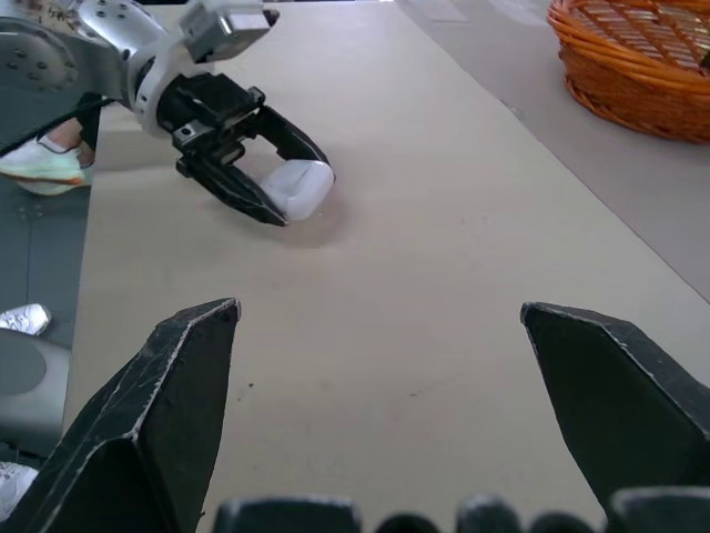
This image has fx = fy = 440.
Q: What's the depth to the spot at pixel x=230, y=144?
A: Somewhere near 28.4 centimeters.
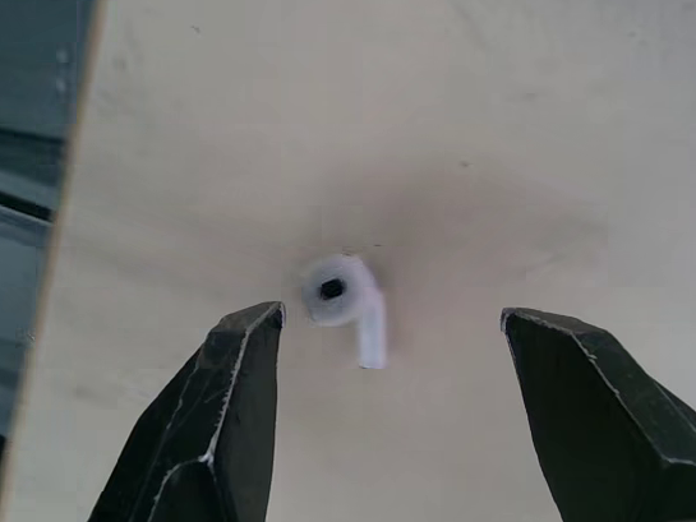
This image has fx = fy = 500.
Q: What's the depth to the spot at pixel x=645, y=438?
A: Somewhere near 6.0 centimeters.
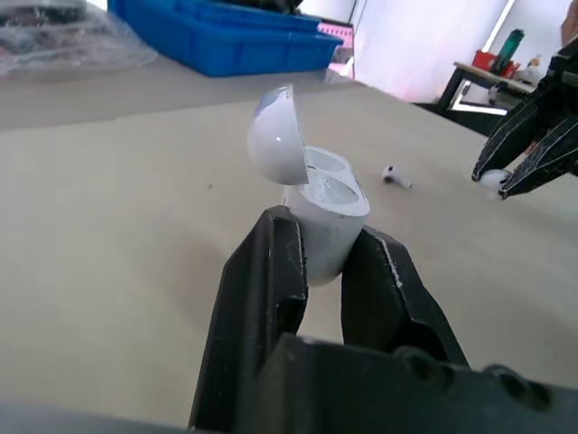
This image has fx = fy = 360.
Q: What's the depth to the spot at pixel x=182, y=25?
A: Somewhere near 43.8 centimeters.
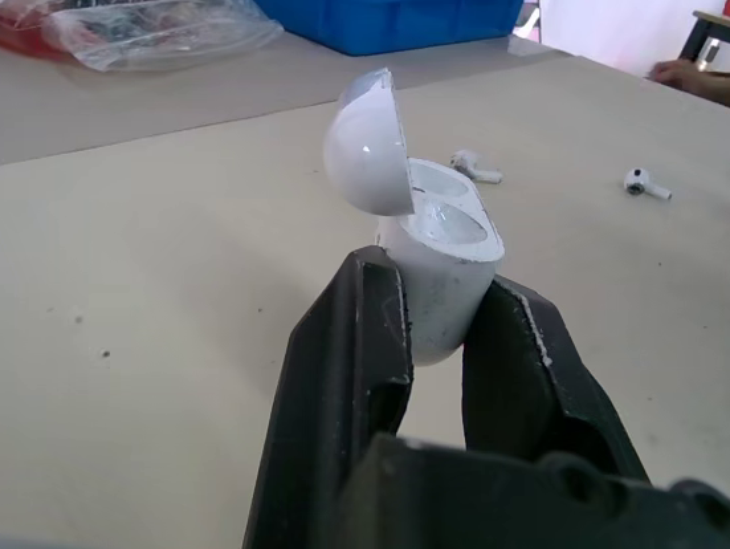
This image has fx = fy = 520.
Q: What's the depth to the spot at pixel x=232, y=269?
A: Somewhere near 20.7 centimeters.
